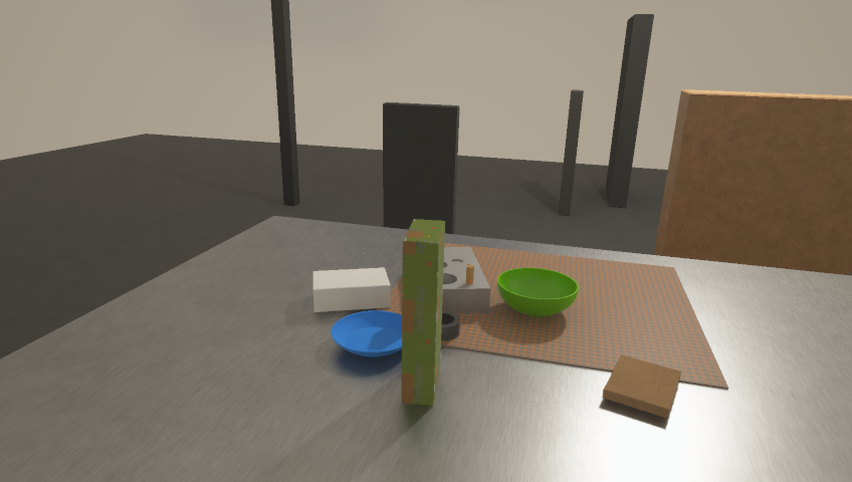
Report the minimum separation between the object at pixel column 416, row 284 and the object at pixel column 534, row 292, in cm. 15 centimetres.
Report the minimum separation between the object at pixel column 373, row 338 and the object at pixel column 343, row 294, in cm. 4 centimetres.
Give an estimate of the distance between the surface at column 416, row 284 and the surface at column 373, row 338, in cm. 19 centimetres.
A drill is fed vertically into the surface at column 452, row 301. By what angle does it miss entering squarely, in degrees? 90°.
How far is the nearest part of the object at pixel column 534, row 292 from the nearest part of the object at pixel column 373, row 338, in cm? 13 centimetres.
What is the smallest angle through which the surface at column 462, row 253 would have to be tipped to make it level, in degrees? 0°.
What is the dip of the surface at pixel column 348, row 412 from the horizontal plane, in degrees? 0°.
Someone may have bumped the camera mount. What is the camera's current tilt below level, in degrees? 19°.
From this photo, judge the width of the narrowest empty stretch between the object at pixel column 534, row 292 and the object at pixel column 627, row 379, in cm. 10 centimetres.
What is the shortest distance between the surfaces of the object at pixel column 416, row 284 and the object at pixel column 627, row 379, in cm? 17 centimetres.
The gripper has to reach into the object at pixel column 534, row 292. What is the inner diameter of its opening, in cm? 11 centimetres.
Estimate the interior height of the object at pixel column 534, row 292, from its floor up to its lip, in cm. 4 centimetres.
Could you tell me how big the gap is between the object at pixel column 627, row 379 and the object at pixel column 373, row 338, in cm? 22 centimetres.
